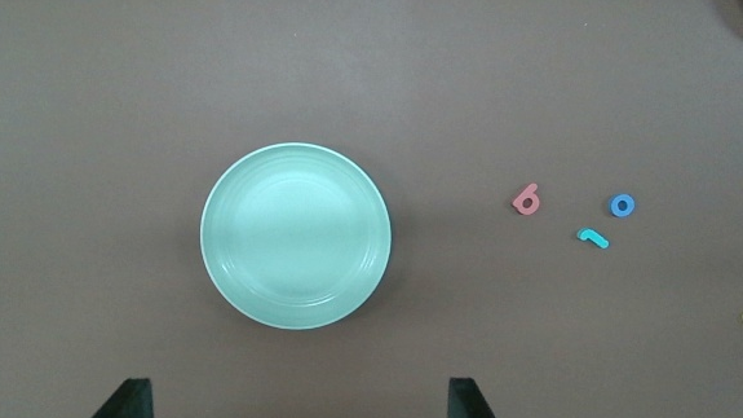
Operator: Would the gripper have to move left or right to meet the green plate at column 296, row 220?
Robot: left
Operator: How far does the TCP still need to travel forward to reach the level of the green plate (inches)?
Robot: 14.9
